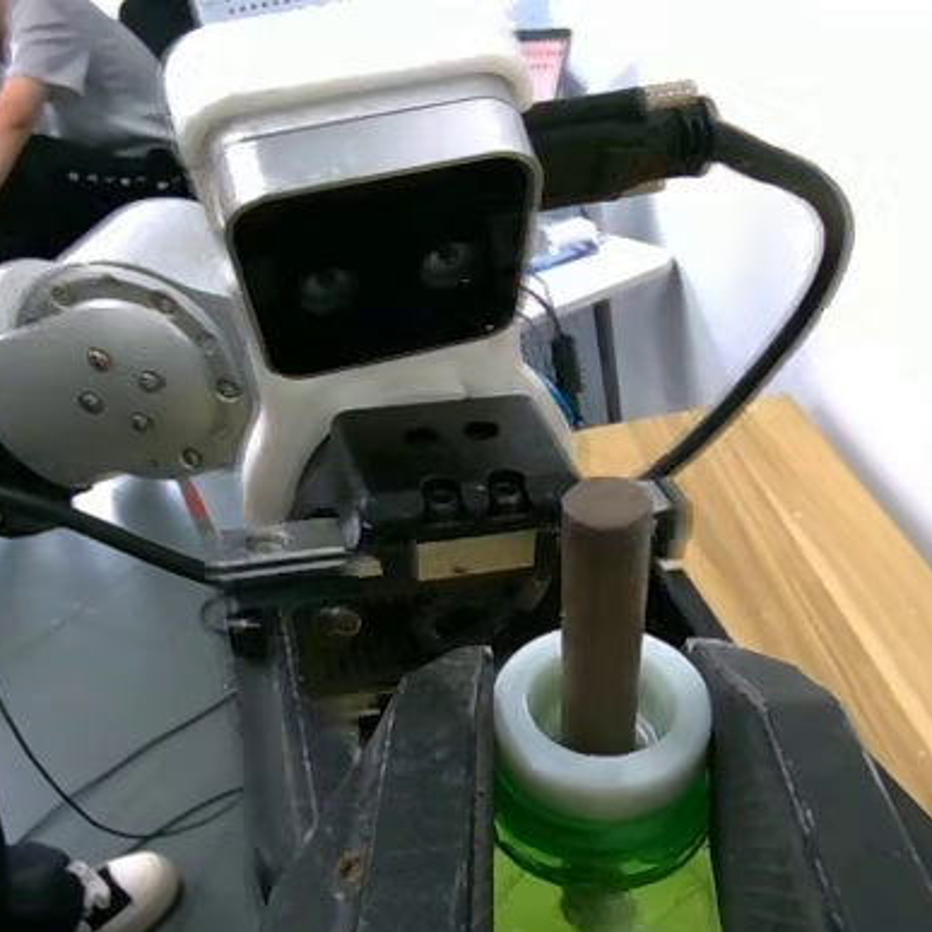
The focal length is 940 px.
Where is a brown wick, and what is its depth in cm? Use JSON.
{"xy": [608, 605], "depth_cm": 8.0}
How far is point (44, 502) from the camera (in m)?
0.238
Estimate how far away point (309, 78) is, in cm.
11.0
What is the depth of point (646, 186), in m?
0.141
